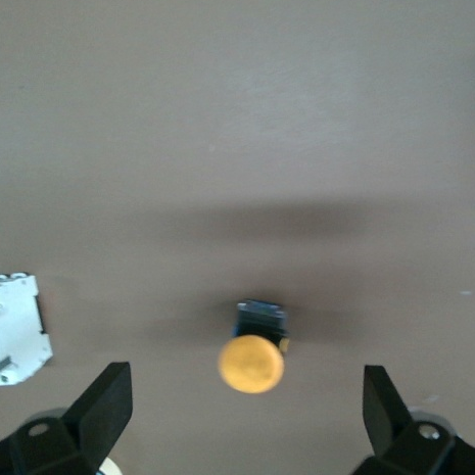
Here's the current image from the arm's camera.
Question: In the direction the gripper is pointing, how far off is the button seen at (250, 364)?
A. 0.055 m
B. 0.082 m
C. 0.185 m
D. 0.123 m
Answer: B

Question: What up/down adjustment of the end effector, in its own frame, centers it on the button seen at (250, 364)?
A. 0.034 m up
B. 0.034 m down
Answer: B

